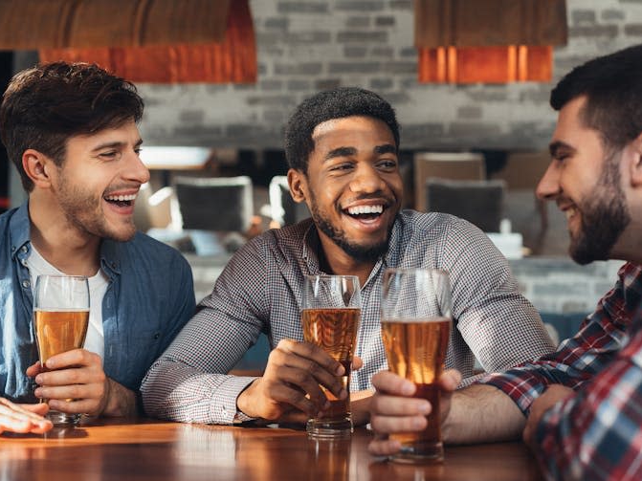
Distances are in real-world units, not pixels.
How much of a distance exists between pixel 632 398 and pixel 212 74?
9.04 feet

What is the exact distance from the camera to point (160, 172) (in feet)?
20.4

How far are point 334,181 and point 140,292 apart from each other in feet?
1.62

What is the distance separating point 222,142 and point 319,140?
4.19 m

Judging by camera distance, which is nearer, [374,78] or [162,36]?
[162,36]

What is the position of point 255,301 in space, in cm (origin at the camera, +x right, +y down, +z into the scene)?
(-14, 13, 204)

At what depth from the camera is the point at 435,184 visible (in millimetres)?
5773

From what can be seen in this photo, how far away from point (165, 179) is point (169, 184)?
0.04 m

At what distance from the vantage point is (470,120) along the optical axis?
6.00m

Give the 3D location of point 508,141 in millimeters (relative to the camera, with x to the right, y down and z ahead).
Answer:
(1176, -624, 5973)

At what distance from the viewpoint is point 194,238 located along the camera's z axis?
602cm

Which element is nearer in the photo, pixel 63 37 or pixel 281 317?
pixel 281 317

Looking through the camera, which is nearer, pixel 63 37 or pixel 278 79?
pixel 63 37

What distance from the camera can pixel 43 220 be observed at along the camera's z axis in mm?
2096

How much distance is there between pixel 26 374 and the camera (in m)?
1.75

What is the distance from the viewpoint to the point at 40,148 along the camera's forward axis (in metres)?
2.10

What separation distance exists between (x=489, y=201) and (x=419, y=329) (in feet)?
15.2

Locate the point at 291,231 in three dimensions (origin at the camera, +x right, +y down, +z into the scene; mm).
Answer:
(-67, -19, 2139)

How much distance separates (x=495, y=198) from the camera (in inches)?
225

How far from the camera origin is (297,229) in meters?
2.14

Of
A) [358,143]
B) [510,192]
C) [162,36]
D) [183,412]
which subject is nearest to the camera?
[183,412]

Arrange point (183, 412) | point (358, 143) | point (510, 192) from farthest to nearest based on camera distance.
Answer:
point (510, 192) > point (358, 143) > point (183, 412)

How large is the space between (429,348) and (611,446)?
25cm
